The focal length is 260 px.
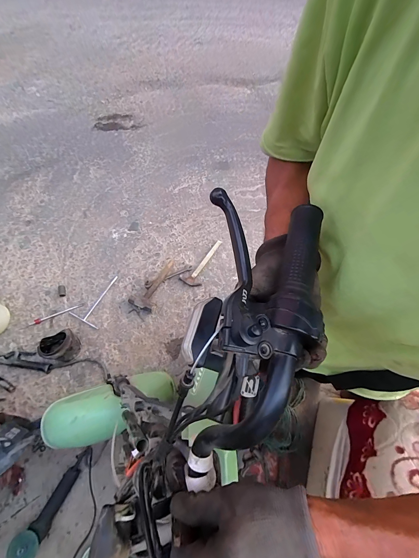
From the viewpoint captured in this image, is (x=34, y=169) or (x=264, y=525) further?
(x=34, y=169)

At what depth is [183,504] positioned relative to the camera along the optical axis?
25.1cm

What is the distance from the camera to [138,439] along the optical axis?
0.416 metres

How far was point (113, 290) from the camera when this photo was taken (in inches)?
54.23

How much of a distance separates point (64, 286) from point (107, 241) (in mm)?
338

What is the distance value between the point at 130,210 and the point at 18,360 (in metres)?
0.988

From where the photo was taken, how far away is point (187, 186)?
1.662 metres

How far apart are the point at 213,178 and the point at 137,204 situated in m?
0.529

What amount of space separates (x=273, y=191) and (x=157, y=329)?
1.090m

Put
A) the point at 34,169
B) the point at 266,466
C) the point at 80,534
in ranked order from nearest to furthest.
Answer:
1. the point at 266,466
2. the point at 80,534
3. the point at 34,169

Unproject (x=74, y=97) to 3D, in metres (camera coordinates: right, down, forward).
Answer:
(-1.069, -1.434, 2.024)

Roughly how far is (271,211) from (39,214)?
66.86 inches

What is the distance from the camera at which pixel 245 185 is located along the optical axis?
1.692m

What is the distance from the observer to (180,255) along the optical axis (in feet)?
4.790

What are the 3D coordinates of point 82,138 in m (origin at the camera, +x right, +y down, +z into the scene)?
(-0.900, -0.995, 1.816)

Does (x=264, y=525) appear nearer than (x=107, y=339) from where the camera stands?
Yes

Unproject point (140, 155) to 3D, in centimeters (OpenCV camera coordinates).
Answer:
(-48.3, -86.6, 179.0)

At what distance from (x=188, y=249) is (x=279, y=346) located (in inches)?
51.13

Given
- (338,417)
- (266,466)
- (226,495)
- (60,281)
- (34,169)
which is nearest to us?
(226,495)

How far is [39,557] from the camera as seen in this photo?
999 millimetres

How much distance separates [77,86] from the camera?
2.074 metres

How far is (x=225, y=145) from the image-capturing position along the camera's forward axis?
1.833 meters

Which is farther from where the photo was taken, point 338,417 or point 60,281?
point 60,281
